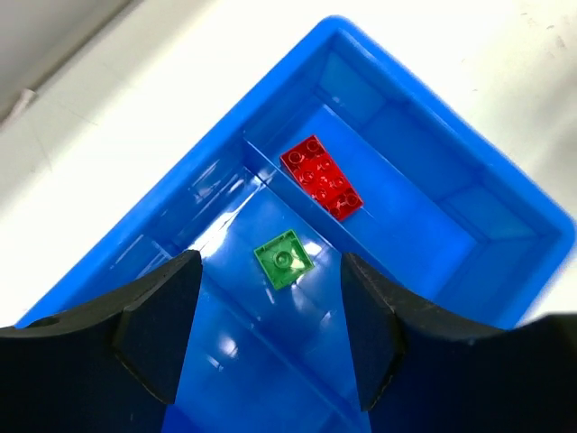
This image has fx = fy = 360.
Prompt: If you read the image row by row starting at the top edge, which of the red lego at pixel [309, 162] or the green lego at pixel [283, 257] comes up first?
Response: the red lego

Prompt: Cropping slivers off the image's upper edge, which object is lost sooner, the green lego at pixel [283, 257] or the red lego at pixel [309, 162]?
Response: the red lego

